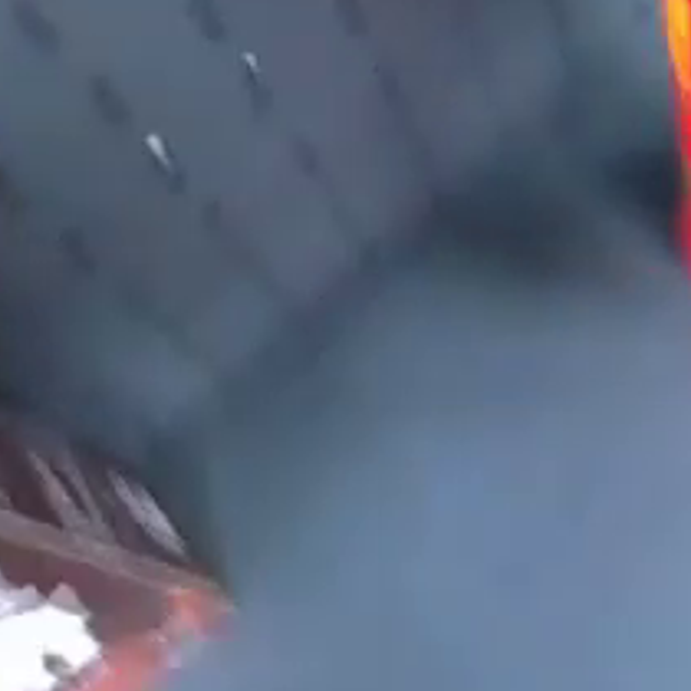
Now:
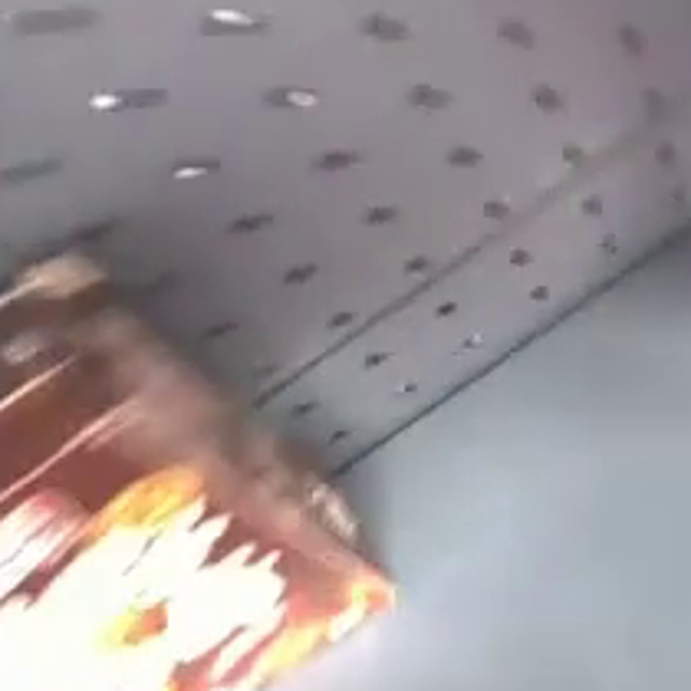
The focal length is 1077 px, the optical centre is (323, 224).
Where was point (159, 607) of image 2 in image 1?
out of view
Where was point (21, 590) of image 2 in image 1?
out of view
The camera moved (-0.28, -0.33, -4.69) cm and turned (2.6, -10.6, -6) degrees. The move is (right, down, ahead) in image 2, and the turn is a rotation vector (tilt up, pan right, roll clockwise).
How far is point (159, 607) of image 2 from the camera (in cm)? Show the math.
Match in image 1: out of view, so can't triangulate
Depth ≈ 24.6 cm
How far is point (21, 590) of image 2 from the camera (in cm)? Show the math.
Match in image 1: out of view, so can't triangulate
Depth ≈ 21.5 cm
